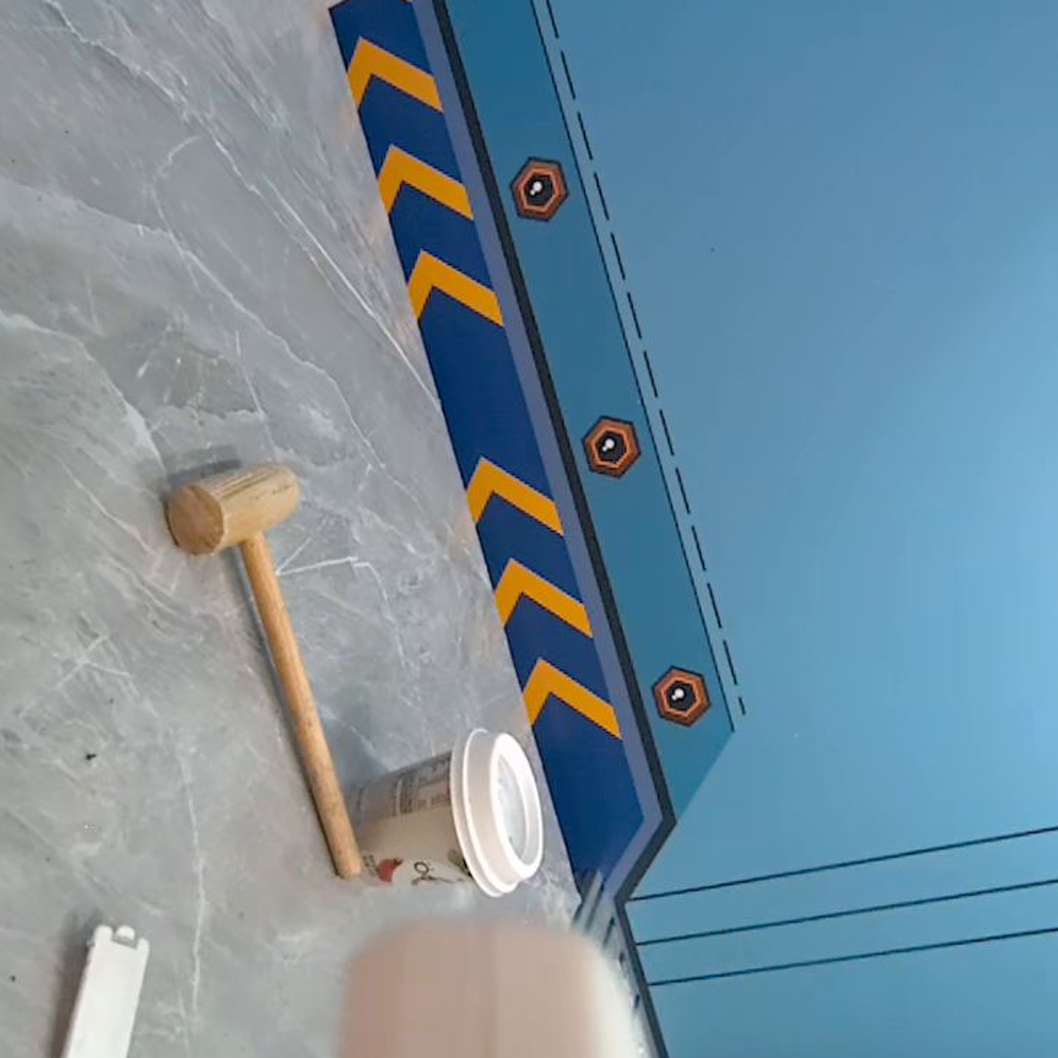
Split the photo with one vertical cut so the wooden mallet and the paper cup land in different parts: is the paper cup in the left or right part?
right
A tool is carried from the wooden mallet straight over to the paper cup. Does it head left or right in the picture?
right
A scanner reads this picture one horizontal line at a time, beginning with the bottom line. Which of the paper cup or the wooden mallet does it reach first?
the paper cup
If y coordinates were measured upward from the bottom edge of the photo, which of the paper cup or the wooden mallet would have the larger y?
the wooden mallet
